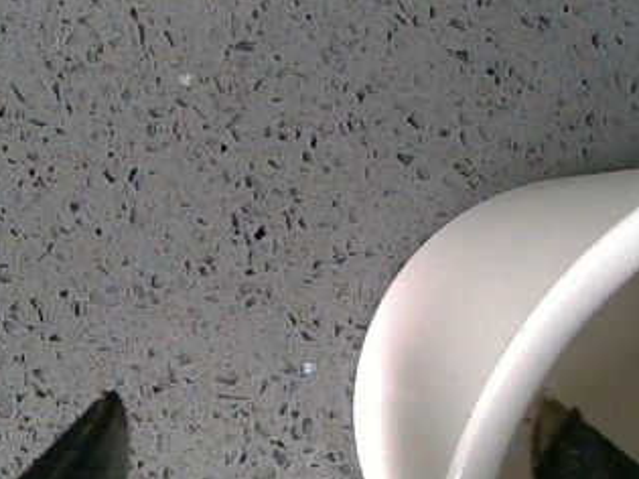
What is the depth value of the spot at pixel (289,19)?
A) 5.6 centimeters
B) 25.9 centimeters
C) 9.4 centimeters
D) 15.6 centimeters
-> D
Tell me the distance from the viewpoint to the spot at pixel (386,98).
A) 15.8 centimeters
B) 3.5 centimeters
C) 7.5 centimeters
-> A
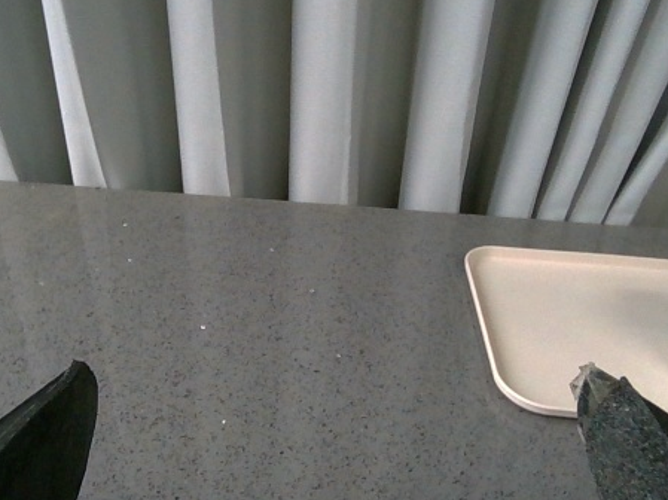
What is the depth value of the spot at pixel (339,42)?
A) 38.2 centimeters
B) 91.9 centimeters
C) 59.2 centimeters
D) 142.5 centimeters
-> C
Tell me the distance from the viewpoint to the spot at pixel (63,279).
A) 16.2 centimeters
B) 53.5 centimeters
C) 97.3 centimeters
D) 29.5 centimeters
-> B
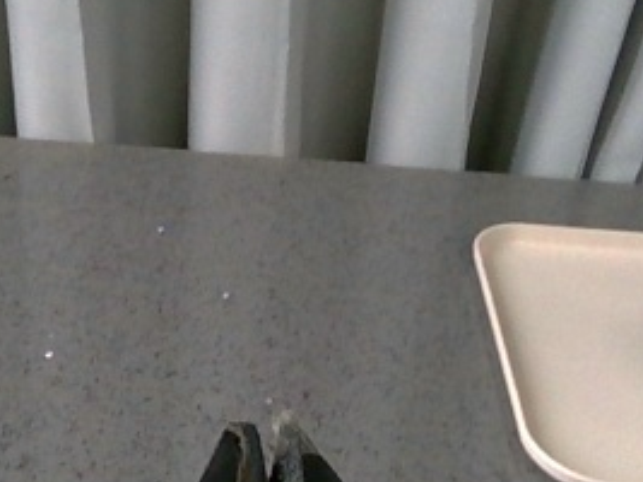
What is the depth value of the spot at pixel (131,384)?
A) 46.5 centimeters
B) 455.9 centimeters
C) 99.5 centimeters
D) 213.0 centimeters
-> A
Tell me the distance from the viewpoint to the spot at pixel (461,292).
A) 31.0 centimeters
B) 9.2 centimeters
C) 56.9 centimeters
D) 16.8 centimeters
-> C
